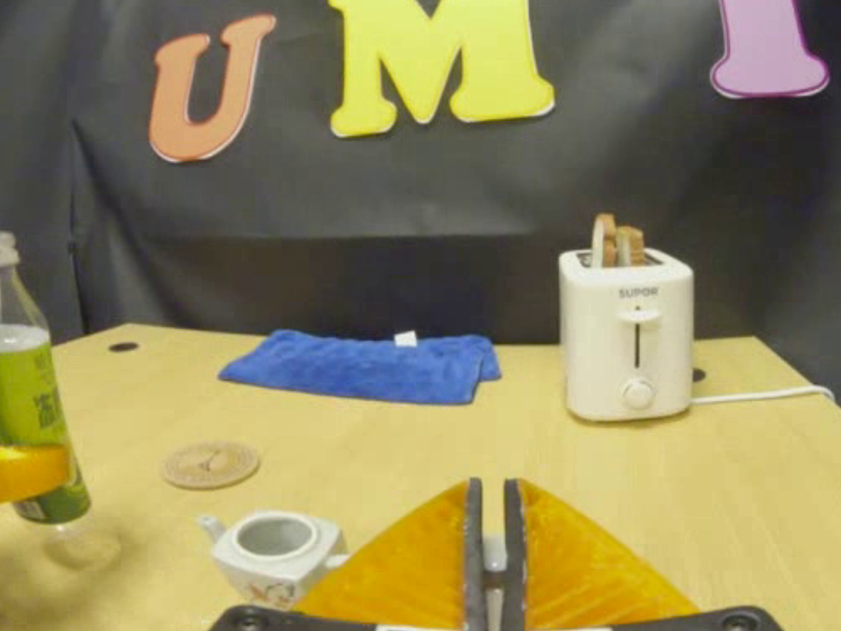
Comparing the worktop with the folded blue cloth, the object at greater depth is the folded blue cloth.
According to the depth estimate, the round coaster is 0.423 m from the camera.
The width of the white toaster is 0.129 m.
